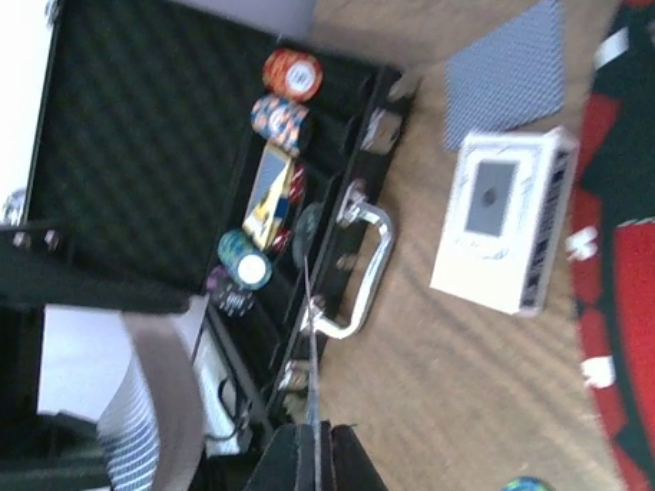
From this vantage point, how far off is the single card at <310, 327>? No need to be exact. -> 45 cm
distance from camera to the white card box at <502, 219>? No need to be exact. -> 29 cm
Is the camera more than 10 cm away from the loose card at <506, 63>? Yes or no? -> Yes
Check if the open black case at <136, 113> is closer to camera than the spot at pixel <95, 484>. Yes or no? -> No
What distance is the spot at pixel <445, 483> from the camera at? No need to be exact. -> 33 cm
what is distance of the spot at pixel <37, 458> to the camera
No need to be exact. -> 22 cm
